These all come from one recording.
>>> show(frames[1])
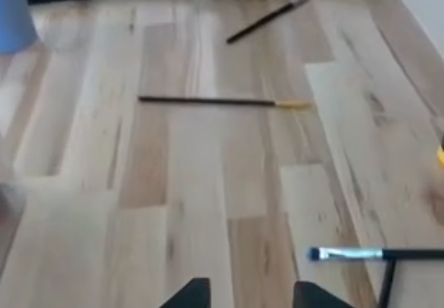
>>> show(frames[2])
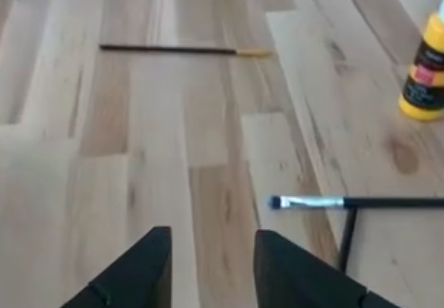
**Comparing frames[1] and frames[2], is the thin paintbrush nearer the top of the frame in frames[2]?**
yes

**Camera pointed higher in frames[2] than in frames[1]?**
no

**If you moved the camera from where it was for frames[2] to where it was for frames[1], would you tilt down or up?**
up

